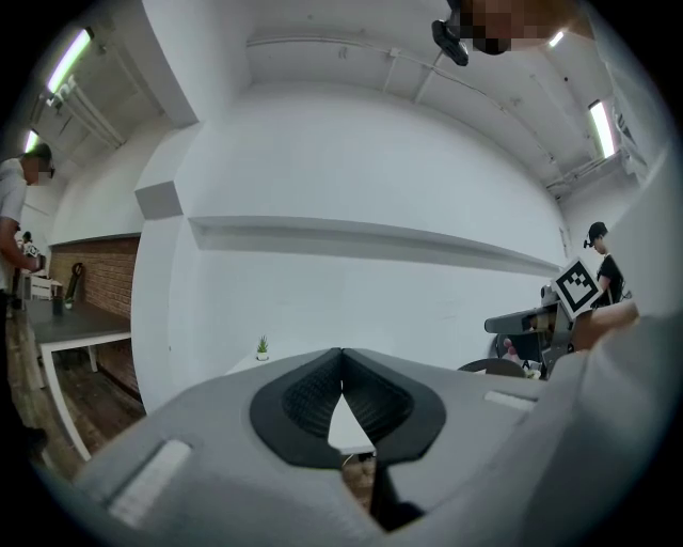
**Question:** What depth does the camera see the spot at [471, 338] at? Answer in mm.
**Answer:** Approximately 1006 millimeters.

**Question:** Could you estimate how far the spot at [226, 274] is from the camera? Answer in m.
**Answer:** I'd estimate 0.859 meters.

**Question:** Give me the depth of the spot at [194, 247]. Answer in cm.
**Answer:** Close to 80.5 centimeters.

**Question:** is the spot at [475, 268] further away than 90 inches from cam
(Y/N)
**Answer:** N.

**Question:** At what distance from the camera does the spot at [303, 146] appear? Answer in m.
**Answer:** Close to 0.872 meters.

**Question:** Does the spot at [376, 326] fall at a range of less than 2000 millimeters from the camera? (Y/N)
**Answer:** Y.

